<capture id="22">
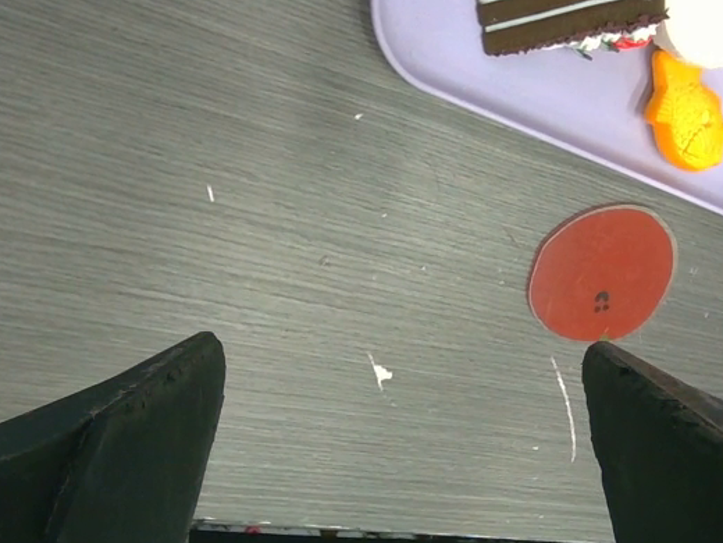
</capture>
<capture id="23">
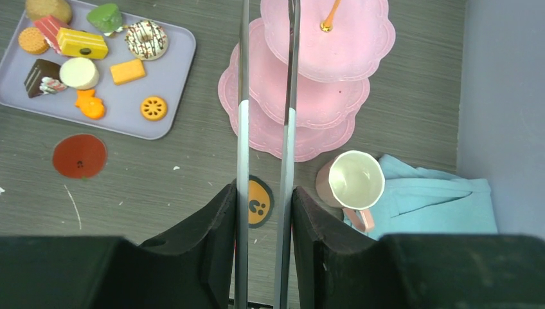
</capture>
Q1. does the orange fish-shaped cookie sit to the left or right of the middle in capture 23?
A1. left

